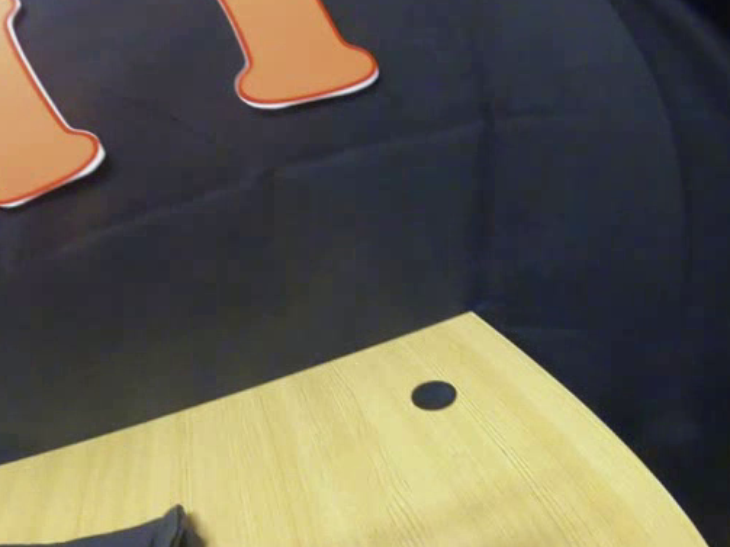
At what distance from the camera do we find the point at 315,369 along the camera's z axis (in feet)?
2.124

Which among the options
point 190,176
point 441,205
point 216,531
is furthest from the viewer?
point 441,205

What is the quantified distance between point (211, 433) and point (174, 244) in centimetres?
27.9

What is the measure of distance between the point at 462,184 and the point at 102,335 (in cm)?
52.5

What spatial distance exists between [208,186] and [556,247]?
0.508 meters

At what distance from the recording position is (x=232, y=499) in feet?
1.391

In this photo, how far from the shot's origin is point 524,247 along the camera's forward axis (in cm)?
67.7

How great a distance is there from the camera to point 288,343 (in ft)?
2.011

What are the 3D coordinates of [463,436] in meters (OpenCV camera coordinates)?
(0.122, 0.193, 0.492)

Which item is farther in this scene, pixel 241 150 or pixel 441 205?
pixel 441 205

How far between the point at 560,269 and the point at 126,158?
0.624 m

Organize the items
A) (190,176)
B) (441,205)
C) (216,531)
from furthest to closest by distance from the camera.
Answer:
(441,205) → (190,176) → (216,531)

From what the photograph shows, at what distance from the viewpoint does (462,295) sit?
0.689 metres

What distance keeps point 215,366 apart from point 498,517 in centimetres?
41.4

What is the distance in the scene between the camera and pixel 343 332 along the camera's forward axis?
0.642m

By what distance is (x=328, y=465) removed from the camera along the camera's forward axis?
1.535 ft

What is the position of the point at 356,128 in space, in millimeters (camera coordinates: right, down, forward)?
(4, -197, 544)

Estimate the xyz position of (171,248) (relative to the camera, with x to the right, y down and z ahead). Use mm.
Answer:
(-221, -38, 513)

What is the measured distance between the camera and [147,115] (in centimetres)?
45.3

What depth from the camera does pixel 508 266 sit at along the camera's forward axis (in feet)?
2.250

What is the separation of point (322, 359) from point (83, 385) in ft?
1.110

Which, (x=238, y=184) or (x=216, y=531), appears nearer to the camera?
(x=216, y=531)

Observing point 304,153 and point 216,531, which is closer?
point 216,531
